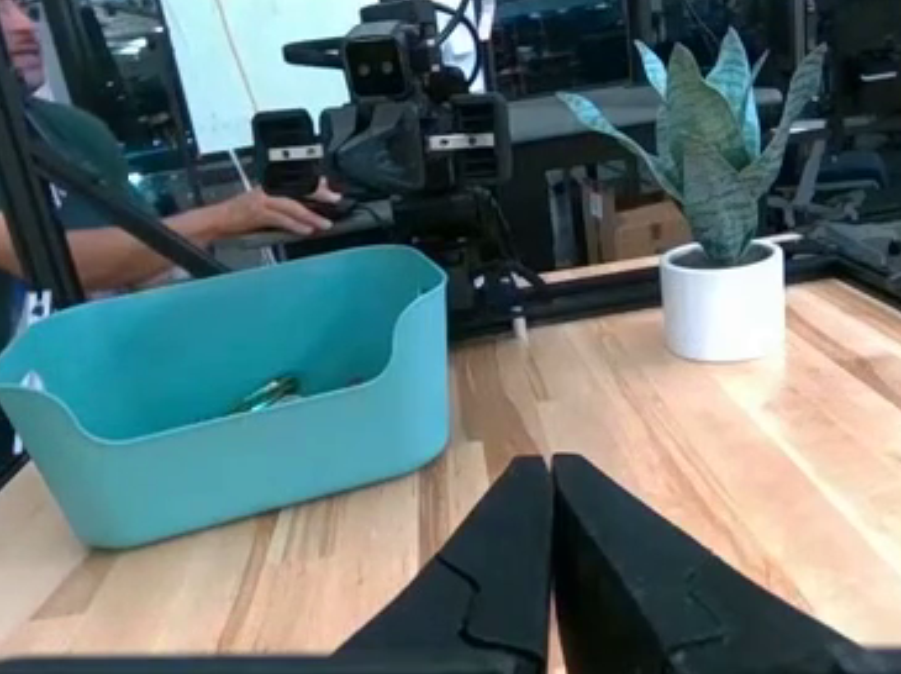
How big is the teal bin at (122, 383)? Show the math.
True span ~ 25.4 cm
Opposite edges: (24, 446), (446, 341)
Apparent span = sqrt((446 - 24)**2 + (446 - 341)**2) = 435 px
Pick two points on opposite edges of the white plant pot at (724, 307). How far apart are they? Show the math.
True span ~ 8.8 cm
Opposite edges: (665, 306), (783, 298)
Apparent span = sqrt((783 - 665)**2 + (306 - 298)**2) = 118 px
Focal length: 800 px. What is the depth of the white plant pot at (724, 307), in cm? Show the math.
Depth = focal length * true span / apparent span = 800 * 8.8 / 118 = 59.7 cm
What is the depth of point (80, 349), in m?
0.56
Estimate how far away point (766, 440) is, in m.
0.49
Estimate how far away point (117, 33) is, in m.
3.24
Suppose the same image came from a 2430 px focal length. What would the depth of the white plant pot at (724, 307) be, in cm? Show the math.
Depth = focal length * true span / apparent span = 2430 * 8.8 / 118 = 181.2 cm
